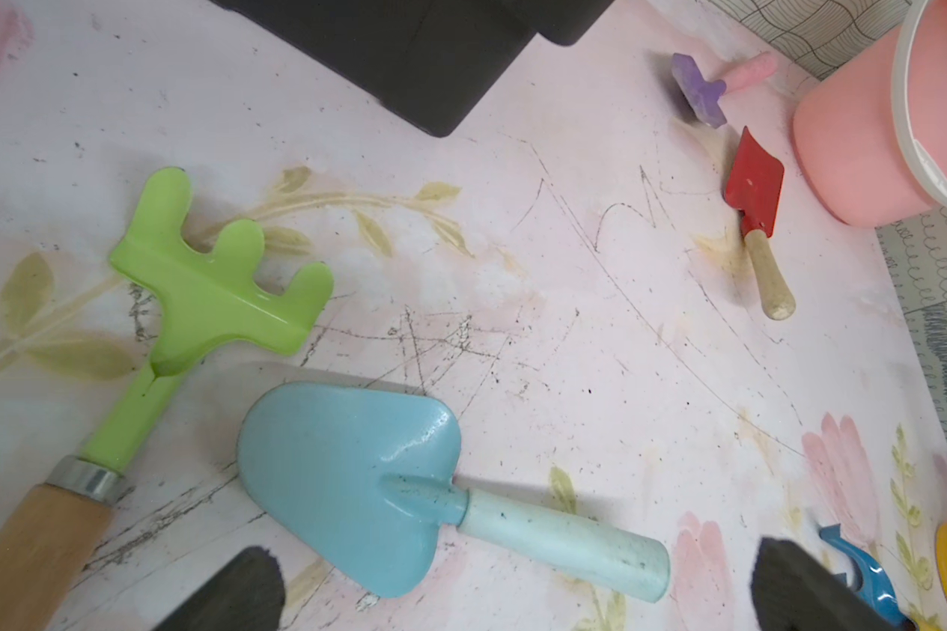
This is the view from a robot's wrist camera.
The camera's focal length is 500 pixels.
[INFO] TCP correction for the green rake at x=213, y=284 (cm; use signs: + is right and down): [-12, 0]
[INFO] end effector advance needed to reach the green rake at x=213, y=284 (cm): 11
